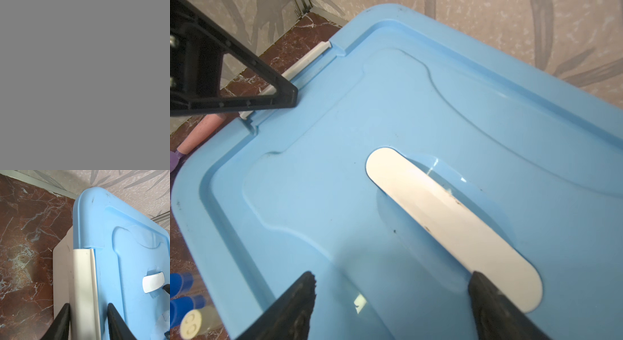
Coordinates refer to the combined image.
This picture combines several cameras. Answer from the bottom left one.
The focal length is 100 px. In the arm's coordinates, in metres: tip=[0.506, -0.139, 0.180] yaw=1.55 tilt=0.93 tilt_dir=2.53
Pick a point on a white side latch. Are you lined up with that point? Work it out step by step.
White side latch: pixel (83, 282)
Where the gripper would land if it went straight down: (88, 309)
Offset right in the picture ≈ -0.014 m
Offset up in the picture ≈ 0.025 m
Picture right, in the arm's axes = (cos(yaw), sin(yaw)) = (cos(1.55), sin(1.55)) = (0.021, 1.000)
Picture up, in the arm's axes = (-sin(yaw), cos(yaw)) = (-1.000, 0.021)
Move = offset right · picture right + offset up · picture up = -0.014 · (0.021, 1.000) + 0.025 · (-1.000, 0.021) = (-0.025, -0.013) m
Target = tip + move = (0.506, -0.139) + (-0.025, -0.013) = (0.481, -0.152) m
Length of the move = √((-0.025)² + (-0.013)²) = 0.028 m
Lined up (within 0.02 m)? 0.028 ≥ 0.02, so no
